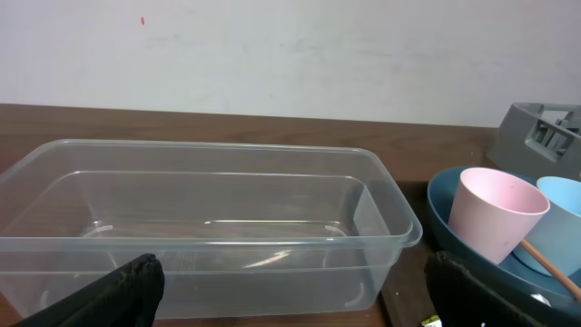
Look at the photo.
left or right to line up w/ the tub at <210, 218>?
Left.
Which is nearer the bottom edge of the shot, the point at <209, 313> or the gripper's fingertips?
The point at <209, 313>.
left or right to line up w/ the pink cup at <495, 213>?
Right.
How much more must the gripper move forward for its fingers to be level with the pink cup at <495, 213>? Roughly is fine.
14 centimeters.
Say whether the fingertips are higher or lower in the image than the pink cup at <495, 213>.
Lower.
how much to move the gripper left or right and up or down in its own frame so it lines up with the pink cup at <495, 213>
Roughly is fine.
Right 18 centimeters and down 8 centimeters.
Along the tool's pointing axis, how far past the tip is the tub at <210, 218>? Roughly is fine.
20 centimeters.
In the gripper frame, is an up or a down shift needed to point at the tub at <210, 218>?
Down.
